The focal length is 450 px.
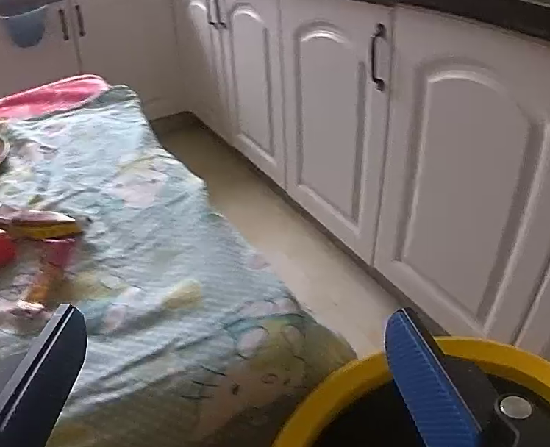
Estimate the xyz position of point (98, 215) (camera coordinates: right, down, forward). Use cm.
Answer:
(-17.6, -0.6, 42.7)

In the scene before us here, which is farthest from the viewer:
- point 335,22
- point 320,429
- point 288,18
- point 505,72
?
point 288,18

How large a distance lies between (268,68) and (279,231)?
0.47 metres

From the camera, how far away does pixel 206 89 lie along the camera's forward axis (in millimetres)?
1639

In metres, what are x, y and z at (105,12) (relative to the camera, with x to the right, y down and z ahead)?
(-0.646, -0.812, 1.517)

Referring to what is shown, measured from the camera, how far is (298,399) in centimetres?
32.1

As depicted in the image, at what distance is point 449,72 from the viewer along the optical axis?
2.148 feet

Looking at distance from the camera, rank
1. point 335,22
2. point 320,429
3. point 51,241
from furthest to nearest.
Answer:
point 335,22 > point 51,241 > point 320,429

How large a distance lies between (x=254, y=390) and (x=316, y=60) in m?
0.84

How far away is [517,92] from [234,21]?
37.09 inches

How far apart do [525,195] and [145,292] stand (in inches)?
21.84

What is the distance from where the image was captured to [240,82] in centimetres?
137.5

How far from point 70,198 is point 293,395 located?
1.019 ft

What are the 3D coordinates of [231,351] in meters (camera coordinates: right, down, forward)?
(-0.028, 0.086, 0.294)

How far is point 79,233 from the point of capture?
401mm

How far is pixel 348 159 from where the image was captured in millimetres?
994

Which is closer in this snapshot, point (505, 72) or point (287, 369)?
point (287, 369)

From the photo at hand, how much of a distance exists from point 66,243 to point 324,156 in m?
0.81

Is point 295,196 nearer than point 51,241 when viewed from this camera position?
No

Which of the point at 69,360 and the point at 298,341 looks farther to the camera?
the point at 298,341

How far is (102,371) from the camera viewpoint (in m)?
0.27

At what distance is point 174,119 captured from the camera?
74.64 inches

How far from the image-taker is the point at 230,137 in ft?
5.22
